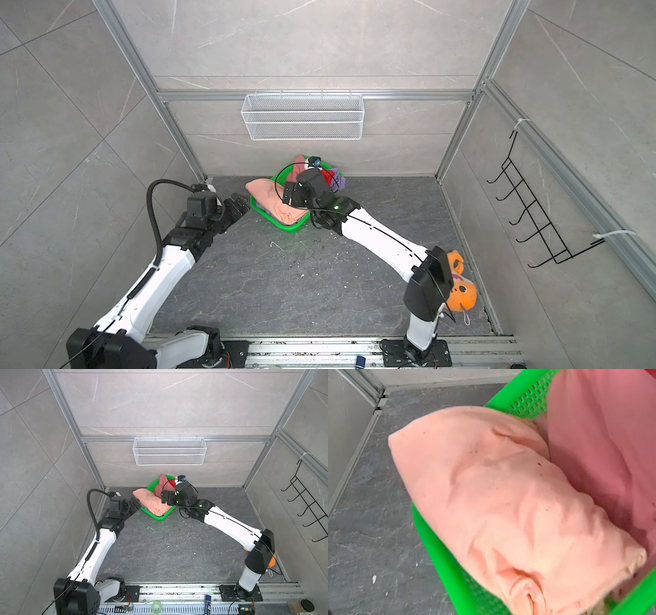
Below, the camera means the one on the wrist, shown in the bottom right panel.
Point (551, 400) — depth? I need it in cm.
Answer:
38.4
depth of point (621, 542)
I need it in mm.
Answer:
281
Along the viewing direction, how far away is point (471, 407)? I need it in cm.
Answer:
37.6
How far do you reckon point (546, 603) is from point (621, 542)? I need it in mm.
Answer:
82
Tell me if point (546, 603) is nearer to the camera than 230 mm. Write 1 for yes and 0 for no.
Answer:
0
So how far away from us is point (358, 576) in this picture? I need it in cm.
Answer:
51.0
